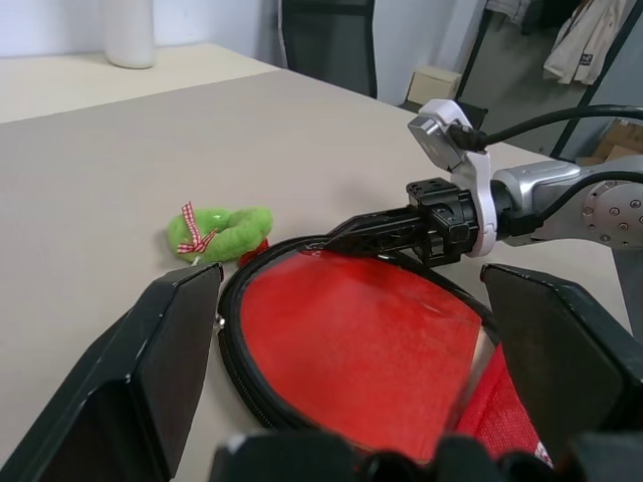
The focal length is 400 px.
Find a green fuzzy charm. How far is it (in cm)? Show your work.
Location: (228, 235)
Edge pixels: (167, 231), (265, 237)
Span in pixels = √((265 - 167)² + (237 - 231)²) = 98 px
True span ≈ 7.1 cm
Distance from the camera = focal length · true span / span in pixels = 400 · 7.1 / 98 = 29.0 cm
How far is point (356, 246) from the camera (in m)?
0.294
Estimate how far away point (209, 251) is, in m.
0.276
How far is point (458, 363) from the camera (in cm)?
24.5
